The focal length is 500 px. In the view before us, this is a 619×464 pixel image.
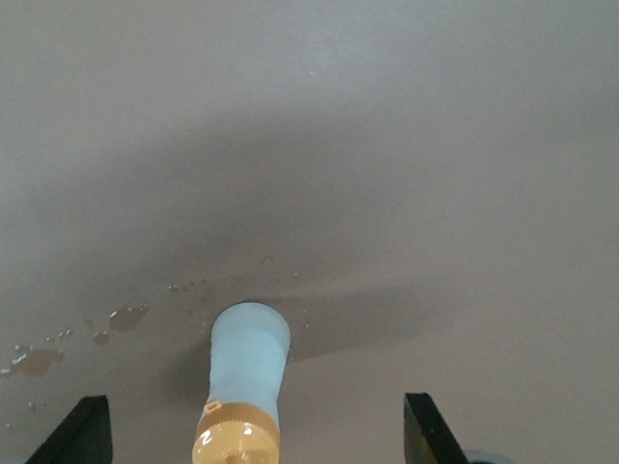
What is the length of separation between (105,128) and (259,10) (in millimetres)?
157

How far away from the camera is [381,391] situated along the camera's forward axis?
18.87 inches

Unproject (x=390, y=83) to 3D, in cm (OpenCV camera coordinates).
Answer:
(6.5, -12.1, 40.3)

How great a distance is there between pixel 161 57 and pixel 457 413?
42.0 centimetres

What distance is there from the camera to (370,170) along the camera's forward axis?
422mm

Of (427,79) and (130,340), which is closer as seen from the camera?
(427,79)

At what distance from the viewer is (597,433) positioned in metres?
0.504

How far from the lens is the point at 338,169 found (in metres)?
0.420

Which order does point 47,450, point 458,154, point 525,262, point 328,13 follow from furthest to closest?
point 525,262, point 458,154, point 328,13, point 47,450

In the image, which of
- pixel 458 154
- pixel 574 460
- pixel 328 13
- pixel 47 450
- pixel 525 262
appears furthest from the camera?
pixel 574 460

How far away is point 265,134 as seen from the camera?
409mm

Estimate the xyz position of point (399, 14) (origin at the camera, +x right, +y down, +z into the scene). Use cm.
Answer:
(7.0, -17.1, 38.9)

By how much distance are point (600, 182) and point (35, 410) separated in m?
0.555

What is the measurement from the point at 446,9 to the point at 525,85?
0.295ft

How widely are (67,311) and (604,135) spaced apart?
49.0 cm

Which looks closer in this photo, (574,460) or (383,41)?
(383,41)

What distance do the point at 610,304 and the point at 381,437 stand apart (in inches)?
9.77

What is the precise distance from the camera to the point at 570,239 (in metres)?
0.447

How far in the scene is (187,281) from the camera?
1.444ft

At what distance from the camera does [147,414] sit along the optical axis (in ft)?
1.555

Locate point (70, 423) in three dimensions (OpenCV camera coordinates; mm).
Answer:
(-62, 49, 126)

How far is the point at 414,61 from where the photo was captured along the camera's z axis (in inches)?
15.72

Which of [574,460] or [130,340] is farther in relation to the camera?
[574,460]
